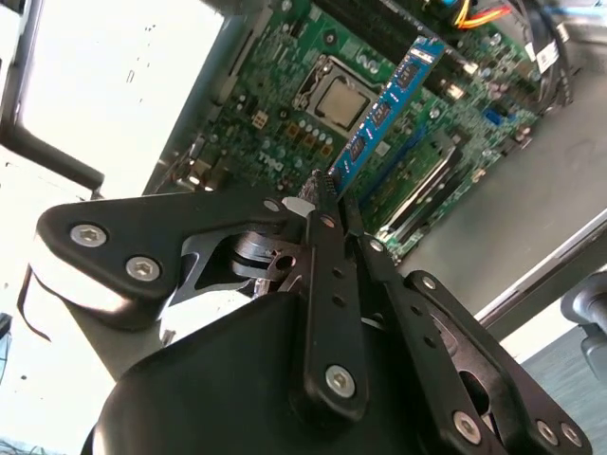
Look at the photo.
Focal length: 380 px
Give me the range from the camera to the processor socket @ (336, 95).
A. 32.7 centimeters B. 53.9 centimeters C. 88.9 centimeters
A. 32.7 centimeters
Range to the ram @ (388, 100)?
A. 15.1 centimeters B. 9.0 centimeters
A. 15.1 centimeters
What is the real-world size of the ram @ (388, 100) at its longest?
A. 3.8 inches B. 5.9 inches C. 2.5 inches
C. 2.5 inches
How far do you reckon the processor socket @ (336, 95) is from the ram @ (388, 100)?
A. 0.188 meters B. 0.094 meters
A. 0.188 meters
